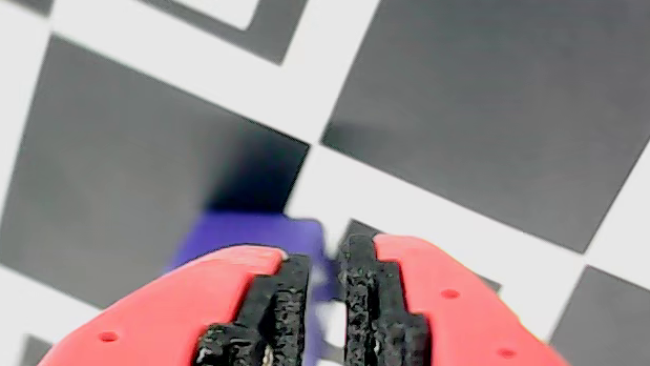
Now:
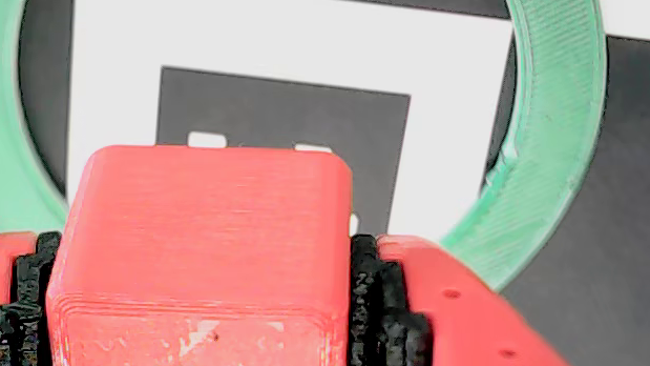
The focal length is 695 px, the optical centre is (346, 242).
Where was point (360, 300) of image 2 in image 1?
moved
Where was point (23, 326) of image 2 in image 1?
moved
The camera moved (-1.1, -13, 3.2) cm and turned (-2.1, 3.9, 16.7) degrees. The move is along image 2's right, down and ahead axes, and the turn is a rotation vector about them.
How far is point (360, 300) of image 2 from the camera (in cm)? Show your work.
Same point in image 1: it moved, so can't triangulate
Depth by eye ≈ 12.0 cm
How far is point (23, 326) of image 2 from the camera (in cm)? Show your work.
Same point in image 1: it moved, so can't triangulate
Depth by eye ≈ 10.6 cm
